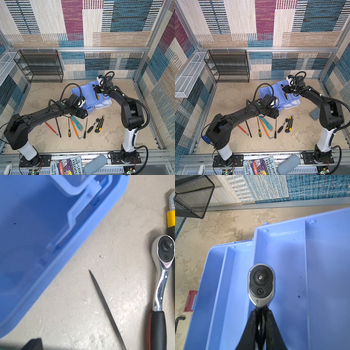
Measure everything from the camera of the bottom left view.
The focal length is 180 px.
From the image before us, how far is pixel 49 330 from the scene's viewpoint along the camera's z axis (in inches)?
7.78

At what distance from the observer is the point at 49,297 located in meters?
0.20

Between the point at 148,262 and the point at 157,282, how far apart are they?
25 mm

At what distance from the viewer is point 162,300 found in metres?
0.22

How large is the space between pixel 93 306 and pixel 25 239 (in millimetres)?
97

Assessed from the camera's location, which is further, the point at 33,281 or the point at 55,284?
the point at 55,284

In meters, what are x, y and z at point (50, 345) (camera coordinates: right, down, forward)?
(-0.036, 0.078, 0.199)

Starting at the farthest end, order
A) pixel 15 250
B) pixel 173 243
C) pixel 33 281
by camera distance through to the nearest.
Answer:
pixel 173 243 → pixel 15 250 → pixel 33 281

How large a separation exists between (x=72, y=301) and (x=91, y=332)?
0.04 metres

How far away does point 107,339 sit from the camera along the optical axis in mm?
211

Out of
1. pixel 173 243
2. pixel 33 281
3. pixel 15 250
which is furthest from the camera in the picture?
pixel 173 243

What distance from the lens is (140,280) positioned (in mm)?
216

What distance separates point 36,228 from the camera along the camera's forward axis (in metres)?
0.19

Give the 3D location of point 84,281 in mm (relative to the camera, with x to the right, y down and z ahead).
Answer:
(-3, 19, 202)

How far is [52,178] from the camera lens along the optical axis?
3.73 inches

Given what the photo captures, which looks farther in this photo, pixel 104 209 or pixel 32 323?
pixel 32 323

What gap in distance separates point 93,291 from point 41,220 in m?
0.09

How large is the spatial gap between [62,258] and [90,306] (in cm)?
9.6

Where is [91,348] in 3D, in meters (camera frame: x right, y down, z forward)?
(0.005, 0.087, 0.208)

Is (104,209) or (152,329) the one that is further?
(152,329)

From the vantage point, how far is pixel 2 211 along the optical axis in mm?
179

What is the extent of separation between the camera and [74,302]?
20.1cm

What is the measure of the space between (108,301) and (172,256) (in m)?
0.09
